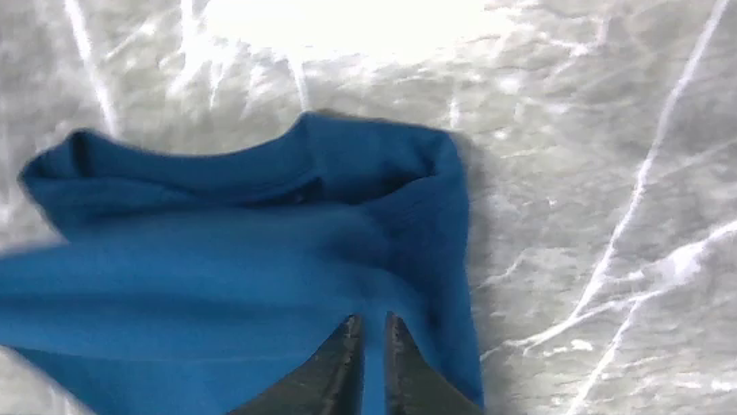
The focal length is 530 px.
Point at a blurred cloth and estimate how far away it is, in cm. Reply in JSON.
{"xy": [261, 279], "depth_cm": 22.2}
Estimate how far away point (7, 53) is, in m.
0.263
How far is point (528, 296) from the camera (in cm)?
23.3
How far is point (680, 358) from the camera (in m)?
0.223
